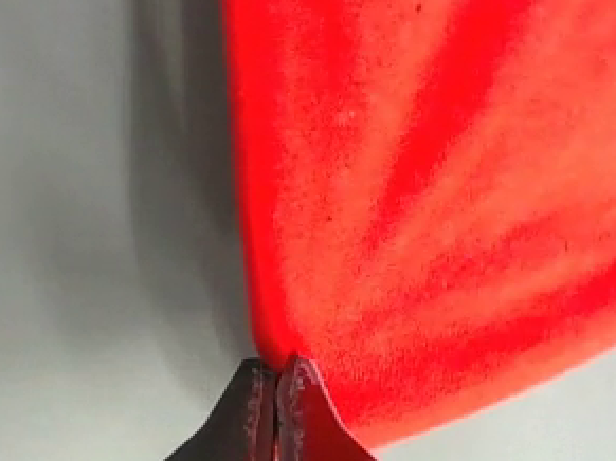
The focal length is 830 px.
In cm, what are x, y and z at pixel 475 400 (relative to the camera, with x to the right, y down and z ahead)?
(4.0, 4.1, 20.1)

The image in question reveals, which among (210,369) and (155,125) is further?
(210,369)

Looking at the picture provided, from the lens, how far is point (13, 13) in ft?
0.386

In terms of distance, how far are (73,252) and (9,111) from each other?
0.028m

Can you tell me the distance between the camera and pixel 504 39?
16.0 centimetres

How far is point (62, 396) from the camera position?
0.504 ft

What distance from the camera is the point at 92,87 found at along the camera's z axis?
129 mm

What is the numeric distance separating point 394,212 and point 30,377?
0.249 ft

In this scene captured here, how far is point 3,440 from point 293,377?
61 millimetres

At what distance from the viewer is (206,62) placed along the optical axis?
0.448ft

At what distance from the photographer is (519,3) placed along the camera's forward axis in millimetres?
158

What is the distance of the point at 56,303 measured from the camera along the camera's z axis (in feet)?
0.471

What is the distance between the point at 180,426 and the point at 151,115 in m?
0.071

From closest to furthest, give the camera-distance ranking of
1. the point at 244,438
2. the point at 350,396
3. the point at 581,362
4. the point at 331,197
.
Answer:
1. the point at 244,438
2. the point at 331,197
3. the point at 350,396
4. the point at 581,362

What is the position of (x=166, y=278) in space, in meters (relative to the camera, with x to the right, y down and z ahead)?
(-0.026, 0.009, 0.153)

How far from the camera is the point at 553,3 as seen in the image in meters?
0.162

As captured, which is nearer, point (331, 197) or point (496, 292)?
point (331, 197)

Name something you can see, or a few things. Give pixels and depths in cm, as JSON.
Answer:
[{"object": "cloth", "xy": [536, 81], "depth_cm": 16.8}]
